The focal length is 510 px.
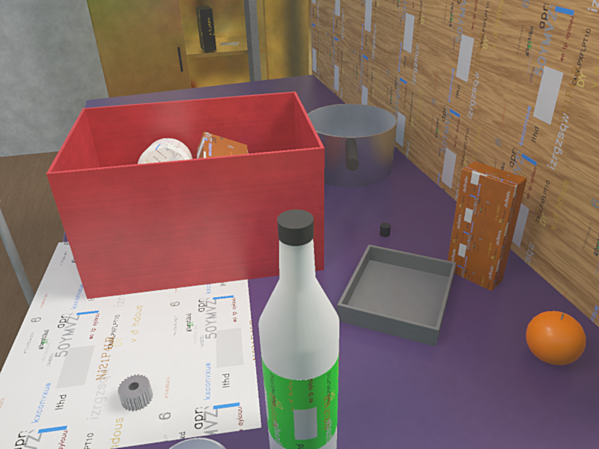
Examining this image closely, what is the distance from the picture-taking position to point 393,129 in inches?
42.11

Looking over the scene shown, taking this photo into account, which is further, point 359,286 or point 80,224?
point 359,286

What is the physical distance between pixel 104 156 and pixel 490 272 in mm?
704

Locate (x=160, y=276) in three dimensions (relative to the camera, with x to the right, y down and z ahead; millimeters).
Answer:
(-218, 82, 805)

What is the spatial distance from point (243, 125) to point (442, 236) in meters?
0.421

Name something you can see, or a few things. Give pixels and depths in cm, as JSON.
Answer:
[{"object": "bottle", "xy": [299, 346], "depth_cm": 45.1}, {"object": "pot", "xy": [368, 147], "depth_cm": 104.3}, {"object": "box", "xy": [485, 223], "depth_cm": 75.4}, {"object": "cap", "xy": [385, 230], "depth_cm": 92.2}]

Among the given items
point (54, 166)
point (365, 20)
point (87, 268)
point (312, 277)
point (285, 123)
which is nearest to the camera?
point (312, 277)

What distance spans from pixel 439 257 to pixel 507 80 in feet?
1.007

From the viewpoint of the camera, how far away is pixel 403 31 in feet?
3.670

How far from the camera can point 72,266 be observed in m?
0.878

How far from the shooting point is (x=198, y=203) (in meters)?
0.747

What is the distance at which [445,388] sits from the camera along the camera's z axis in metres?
0.642

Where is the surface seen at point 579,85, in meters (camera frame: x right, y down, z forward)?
(0.374, -0.185, 0.684)

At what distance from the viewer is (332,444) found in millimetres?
551

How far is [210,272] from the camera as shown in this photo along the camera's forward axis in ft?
2.676

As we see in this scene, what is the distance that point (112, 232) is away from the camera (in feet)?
2.458

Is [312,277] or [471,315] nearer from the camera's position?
[312,277]

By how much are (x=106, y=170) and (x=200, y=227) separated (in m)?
0.155
